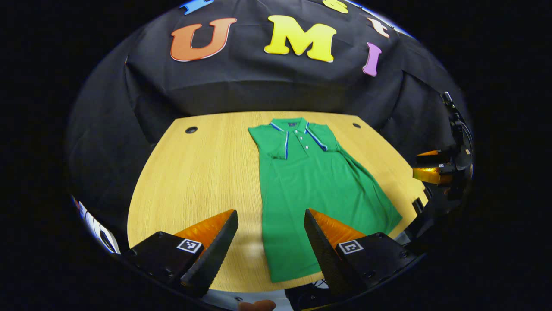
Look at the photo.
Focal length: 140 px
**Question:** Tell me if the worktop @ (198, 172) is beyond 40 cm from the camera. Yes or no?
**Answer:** no

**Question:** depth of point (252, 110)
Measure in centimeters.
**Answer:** 63.9 cm

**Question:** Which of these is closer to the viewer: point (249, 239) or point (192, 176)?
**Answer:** point (249, 239)

